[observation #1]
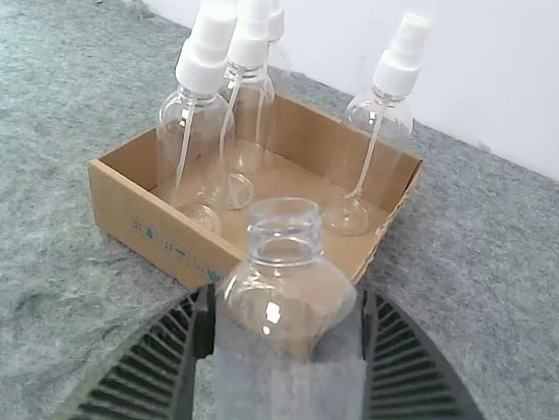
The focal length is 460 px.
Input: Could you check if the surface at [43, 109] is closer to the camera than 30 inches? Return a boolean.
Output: True
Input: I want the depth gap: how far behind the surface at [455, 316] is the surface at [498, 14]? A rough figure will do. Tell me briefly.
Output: 4 inches more distance.
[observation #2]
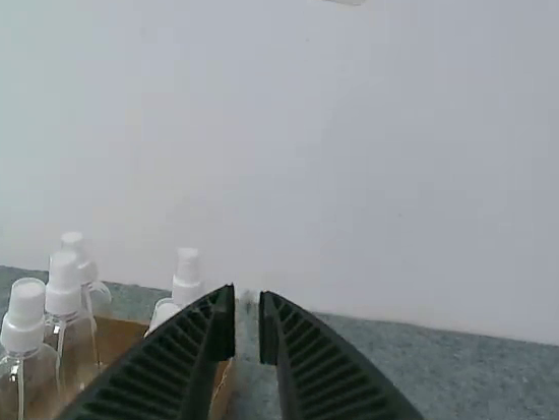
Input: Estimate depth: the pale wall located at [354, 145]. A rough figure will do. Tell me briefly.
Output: About 22 inches.
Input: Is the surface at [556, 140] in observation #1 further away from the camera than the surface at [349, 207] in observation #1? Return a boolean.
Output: True
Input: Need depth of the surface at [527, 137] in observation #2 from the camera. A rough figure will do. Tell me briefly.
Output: 21 inches from the camera.
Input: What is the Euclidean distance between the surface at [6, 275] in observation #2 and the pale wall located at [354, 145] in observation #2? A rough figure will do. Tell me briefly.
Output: Roughly 20 inches.
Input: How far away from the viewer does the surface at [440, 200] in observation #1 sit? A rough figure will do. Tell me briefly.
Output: Somewhere near 14 inches.
